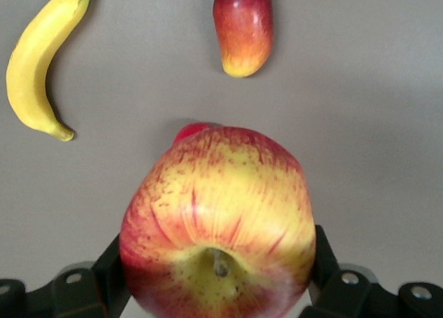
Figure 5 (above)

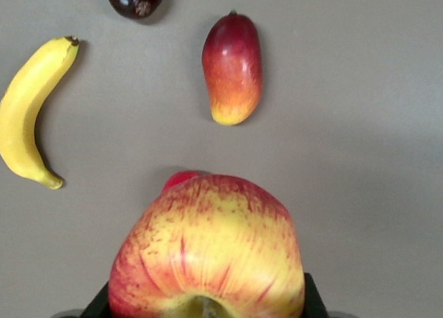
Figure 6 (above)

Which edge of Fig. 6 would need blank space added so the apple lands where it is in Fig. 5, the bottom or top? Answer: Bottom.
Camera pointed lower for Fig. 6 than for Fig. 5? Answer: No.
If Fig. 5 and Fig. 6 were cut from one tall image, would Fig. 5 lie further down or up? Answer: Down.
